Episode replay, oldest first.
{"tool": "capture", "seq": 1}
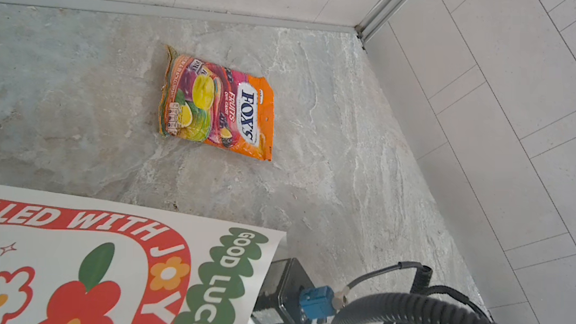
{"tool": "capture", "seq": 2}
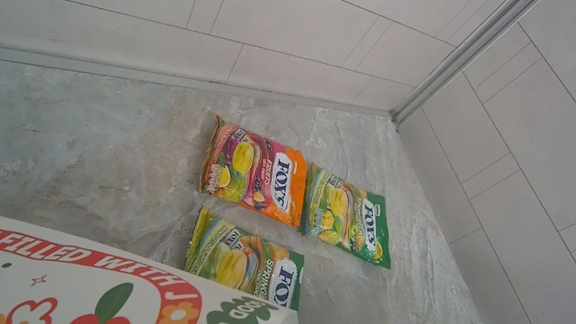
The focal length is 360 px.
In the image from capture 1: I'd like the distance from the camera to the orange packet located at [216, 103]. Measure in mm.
501
